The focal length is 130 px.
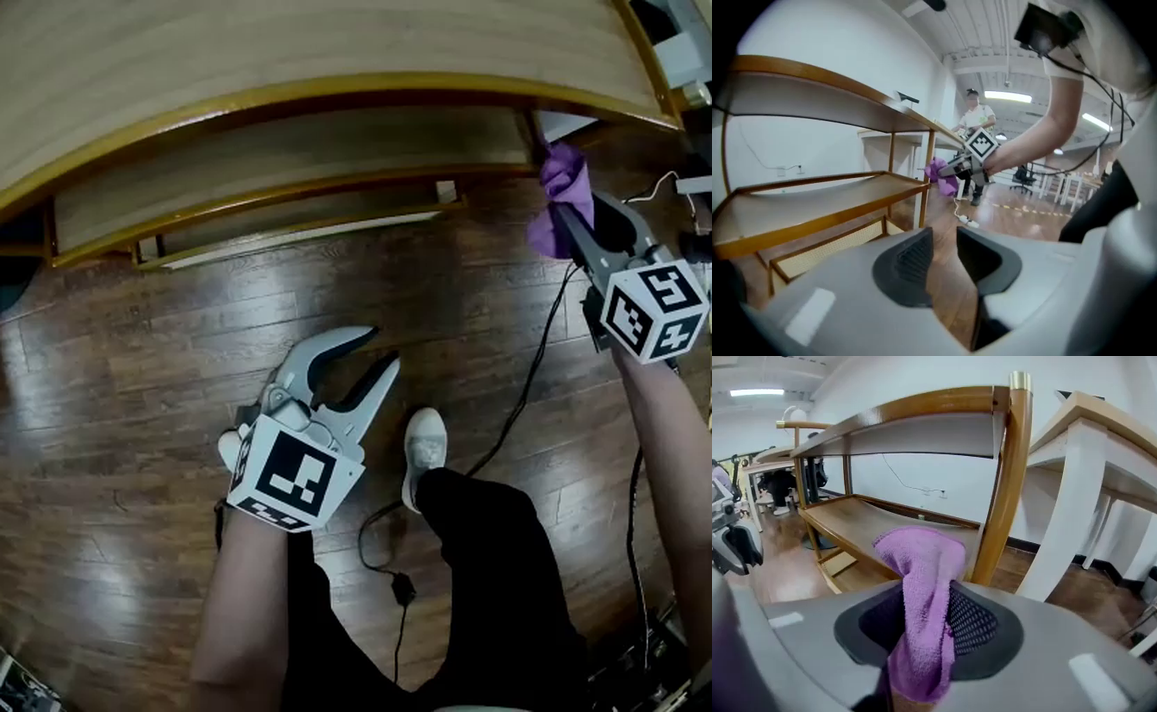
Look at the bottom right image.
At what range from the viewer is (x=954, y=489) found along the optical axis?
1.11 m

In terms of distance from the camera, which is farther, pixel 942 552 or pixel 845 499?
pixel 845 499

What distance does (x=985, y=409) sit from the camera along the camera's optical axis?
73 millimetres

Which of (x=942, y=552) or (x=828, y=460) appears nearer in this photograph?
(x=942, y=552)

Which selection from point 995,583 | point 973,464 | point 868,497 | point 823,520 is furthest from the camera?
point 973,464

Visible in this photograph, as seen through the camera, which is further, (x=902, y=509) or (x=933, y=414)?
(x=902, y=509)

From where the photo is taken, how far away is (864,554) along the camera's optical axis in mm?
212

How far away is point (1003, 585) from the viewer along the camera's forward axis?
739mm

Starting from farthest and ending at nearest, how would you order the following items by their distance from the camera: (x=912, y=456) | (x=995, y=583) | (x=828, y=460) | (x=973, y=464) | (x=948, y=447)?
(x=828, y=460)
(x=912, y=456)
(x=973, y=464)
(x=995, y=583)
(x=948, y=447)

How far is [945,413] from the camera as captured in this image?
0.09 metres

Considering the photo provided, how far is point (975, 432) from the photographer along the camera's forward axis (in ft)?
0.43

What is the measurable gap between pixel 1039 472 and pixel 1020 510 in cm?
31.9

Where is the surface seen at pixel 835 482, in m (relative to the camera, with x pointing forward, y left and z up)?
(1.994, 1.908, 0.943)

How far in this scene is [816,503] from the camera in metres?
0.43

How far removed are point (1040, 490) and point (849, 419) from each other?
112.1 centimetres

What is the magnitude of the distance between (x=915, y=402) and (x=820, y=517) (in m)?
0.46

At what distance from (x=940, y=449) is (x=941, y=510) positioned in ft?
3.21

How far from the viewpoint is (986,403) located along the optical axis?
0.224ft

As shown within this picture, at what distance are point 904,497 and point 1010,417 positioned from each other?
141.8cm

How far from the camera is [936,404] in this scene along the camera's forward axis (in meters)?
0.08

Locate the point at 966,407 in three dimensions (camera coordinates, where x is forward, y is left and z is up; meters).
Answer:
(0.077, -0.027, 0.103)

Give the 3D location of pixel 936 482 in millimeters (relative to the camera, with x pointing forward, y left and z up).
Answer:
(1157, -21, 484)

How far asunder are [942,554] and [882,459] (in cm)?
164.1
